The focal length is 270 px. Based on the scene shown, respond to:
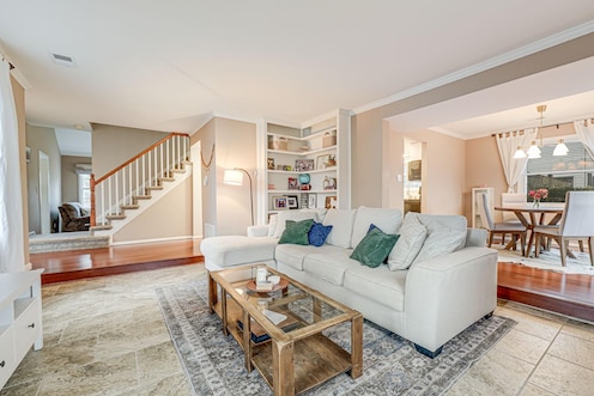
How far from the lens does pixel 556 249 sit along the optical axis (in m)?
4.17

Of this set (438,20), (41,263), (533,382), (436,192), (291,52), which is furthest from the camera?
(436,192)

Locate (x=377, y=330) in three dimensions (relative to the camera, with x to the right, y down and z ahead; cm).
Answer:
(65, 104, 205)

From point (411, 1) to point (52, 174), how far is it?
30.6ft

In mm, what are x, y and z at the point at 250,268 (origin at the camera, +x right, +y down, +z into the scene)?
(-389, 639, 2498)

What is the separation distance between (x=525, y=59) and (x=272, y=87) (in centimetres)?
280

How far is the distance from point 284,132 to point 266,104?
3.62ft

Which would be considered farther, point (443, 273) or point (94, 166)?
point (94, 166)

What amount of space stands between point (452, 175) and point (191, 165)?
603 cm

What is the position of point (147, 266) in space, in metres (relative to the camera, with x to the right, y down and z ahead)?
(-2.11, 1.00, 4.19)

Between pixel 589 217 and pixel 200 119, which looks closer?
pixel 589 217

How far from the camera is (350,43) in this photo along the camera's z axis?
8.30 feet

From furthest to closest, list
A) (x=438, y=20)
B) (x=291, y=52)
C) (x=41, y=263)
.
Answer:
(x=41, y=263), (x=291, y=52), (x=438, y=20)

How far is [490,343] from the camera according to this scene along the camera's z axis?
1768mm

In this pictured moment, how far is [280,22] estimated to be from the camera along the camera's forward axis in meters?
2.29

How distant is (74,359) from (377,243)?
7.49ft

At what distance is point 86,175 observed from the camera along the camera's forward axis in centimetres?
950

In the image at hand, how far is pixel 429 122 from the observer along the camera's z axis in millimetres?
4043

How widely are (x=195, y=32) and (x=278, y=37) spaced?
706mm

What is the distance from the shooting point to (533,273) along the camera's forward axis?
2882 millimetres

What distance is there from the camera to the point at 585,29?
80.8 inches

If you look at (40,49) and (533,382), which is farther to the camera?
(40,49)

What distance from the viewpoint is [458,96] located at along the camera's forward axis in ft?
9.88
